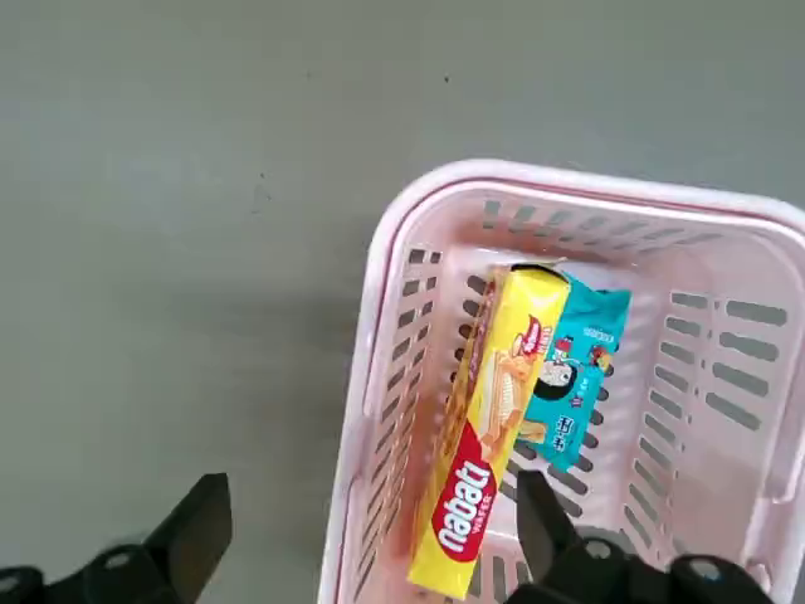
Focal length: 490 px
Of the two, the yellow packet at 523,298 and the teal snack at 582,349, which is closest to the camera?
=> Closer: the yellow packet
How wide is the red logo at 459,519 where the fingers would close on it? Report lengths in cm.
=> About 2.7 centimeters, judging by the image.
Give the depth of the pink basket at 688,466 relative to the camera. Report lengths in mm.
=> The camera is 268 millimeters from the pink basket at 688,466.
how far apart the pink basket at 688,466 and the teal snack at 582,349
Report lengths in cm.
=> The distance is about 8.8 centimeters.
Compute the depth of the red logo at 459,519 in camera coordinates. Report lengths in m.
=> Depth: 0.276 meters.
